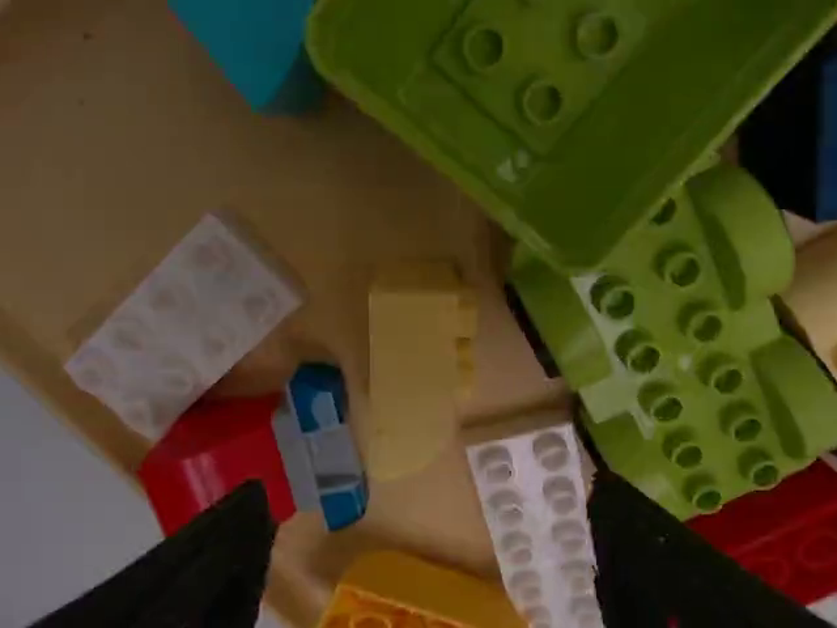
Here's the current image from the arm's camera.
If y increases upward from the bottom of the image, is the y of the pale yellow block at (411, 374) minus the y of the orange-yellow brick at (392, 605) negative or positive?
Positive
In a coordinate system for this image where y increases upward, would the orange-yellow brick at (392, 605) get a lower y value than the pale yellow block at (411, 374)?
Yes
